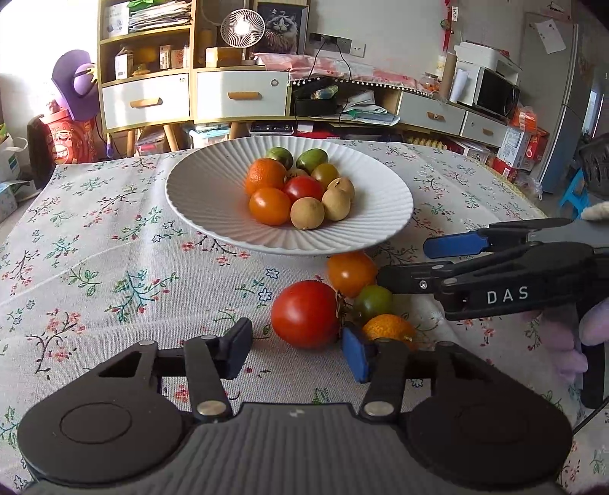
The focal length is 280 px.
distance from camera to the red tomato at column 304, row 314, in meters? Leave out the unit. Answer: 0.120
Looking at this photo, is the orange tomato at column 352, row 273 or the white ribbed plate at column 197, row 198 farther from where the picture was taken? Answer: white ribbed plate
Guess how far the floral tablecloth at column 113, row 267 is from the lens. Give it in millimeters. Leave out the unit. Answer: 160
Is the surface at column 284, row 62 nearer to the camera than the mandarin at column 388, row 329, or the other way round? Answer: mandarin at column 388, row 329
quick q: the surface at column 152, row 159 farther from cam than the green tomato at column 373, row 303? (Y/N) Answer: Y.
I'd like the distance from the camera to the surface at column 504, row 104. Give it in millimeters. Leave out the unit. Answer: 1008
